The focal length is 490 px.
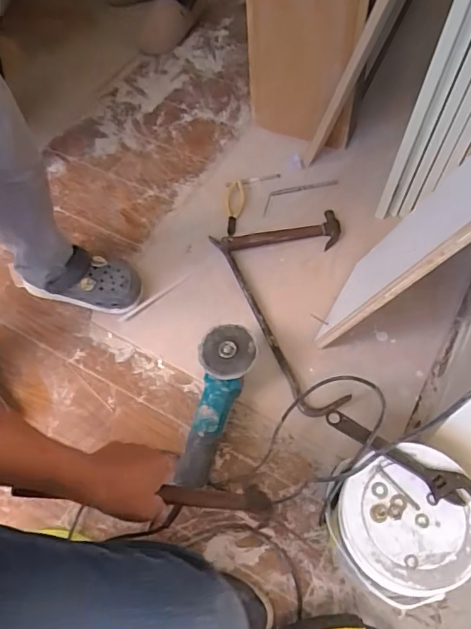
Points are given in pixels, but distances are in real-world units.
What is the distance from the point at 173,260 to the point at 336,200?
38.6cm

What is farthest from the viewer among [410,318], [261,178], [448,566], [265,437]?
[261,178]

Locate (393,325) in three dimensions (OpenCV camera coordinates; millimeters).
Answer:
(305, 22, 943)

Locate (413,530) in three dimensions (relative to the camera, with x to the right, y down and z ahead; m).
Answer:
(0.214, 0.258, 0.587)

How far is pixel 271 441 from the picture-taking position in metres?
0.837

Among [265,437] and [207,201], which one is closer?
[265,437]

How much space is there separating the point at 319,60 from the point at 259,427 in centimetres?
91.8

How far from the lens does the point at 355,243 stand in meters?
1.045

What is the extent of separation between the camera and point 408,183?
1006 millimetres

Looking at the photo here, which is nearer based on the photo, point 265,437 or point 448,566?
point 448,566

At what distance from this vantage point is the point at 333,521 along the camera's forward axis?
27.02 inches

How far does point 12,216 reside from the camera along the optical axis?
82.0cm

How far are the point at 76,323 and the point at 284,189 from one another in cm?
53.7

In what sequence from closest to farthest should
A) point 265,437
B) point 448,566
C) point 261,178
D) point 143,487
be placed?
point 143,487 → point 448,566 → point 265,437 → point 261,178

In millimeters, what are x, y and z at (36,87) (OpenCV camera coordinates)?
(-502, -574, 1261)

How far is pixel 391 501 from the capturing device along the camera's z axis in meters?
0.605

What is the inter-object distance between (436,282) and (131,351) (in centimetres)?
63.6

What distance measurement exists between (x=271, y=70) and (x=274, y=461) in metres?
0.967

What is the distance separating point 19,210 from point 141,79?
2.292 ft

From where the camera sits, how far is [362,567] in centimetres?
58.5

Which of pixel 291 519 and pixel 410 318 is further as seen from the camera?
pixel 410 318

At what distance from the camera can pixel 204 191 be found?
115.3 centimetres

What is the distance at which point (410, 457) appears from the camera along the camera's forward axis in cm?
63.1
